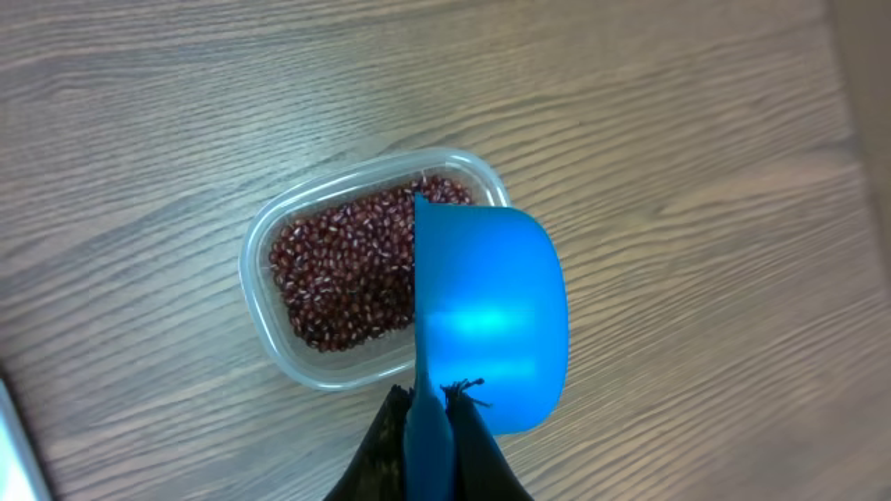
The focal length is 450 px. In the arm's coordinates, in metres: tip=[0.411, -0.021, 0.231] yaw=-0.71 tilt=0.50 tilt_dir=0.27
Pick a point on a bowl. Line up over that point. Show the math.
Bowl: pixel (336, 370)
Going straight down, the gripper lands at: (350, 295)
Offset right in the image ~ -0.011 m
Offset up in the image ~ -0.039 m
Image right, in the arm's axes = (cos(yaw), sin(yaw)) = (cos(-0.71), sin(-0.71)) = (0.758, -0.652)
Image up, in the arm's axes = (-sin(yaw), cos(yaw)) = (0.652, 0.758)
Move = offset right * image right + offset up * image up = -0.011 * (0.758, -0.652) + (-0.039) * (0.652, 0.758) = (-0.034, -0.022) m
Goal = tip + move = (0.411, -0.021) + (-0.034, -0.022) = (0.377, -0.043) m
Length of the move = sqrt((-0.034)**2 + (-0.022)**2) = 0.040 m
Already lined up (within 0.02 m)? 0.040 >= 0.02, so no
